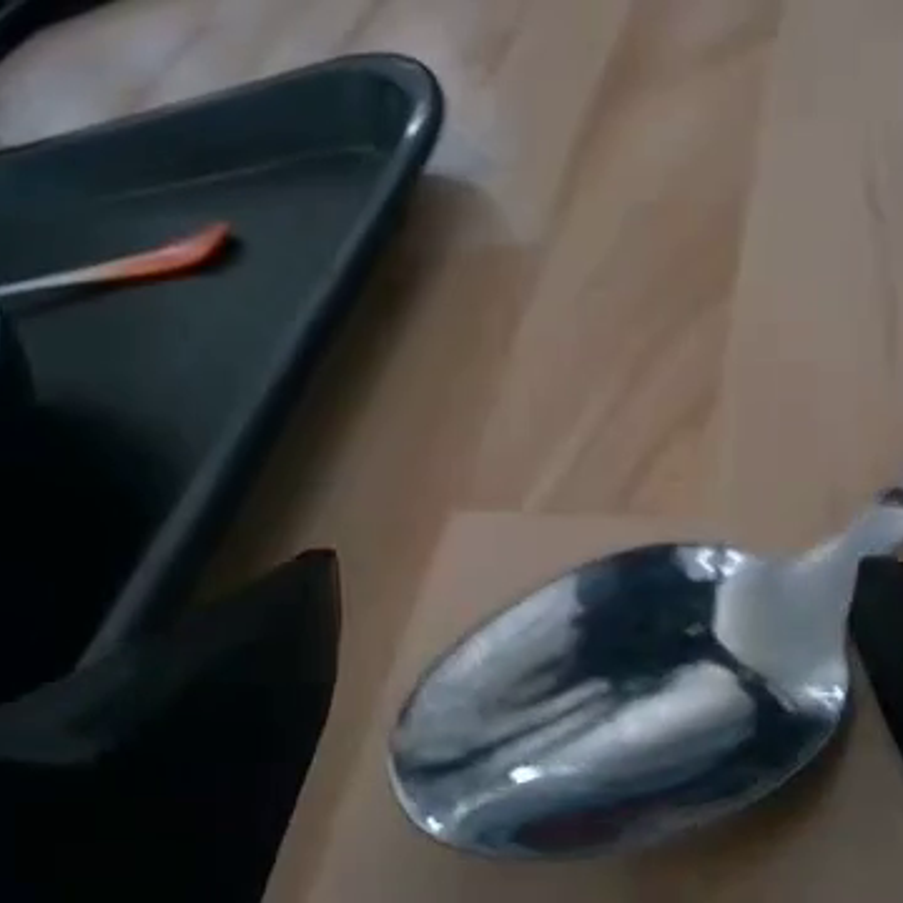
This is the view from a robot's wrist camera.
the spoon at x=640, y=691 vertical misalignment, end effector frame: Down: 0.014 m.
